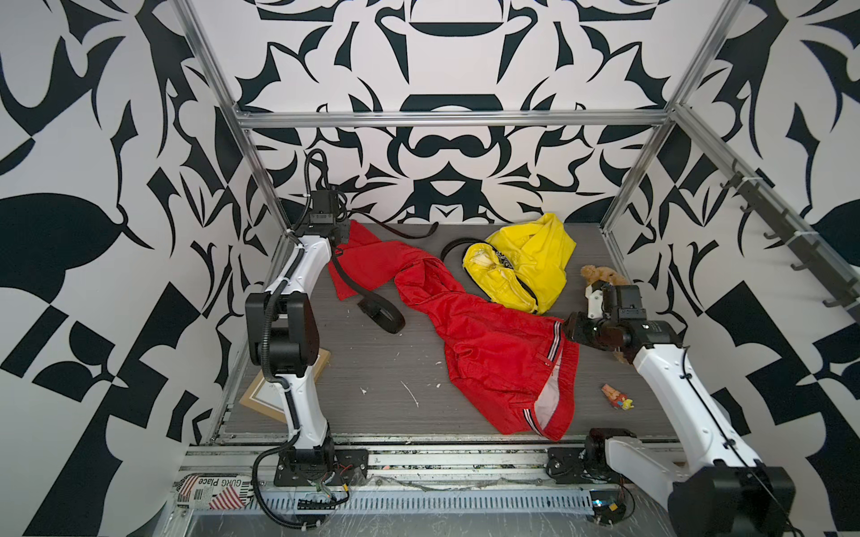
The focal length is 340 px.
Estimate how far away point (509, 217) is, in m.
1.254
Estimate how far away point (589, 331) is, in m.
0.707
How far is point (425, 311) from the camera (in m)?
0.968
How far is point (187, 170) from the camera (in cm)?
77.5
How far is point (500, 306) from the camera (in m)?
0.981
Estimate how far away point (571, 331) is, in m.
0.728
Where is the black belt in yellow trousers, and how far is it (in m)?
(447, 248), 1.132 m
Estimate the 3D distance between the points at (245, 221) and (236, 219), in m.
0.025
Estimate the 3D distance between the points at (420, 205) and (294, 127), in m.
0.459
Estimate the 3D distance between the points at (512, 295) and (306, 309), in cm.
67.0
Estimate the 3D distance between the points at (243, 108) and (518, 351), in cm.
97.9
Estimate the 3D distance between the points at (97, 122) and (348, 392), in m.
0.726
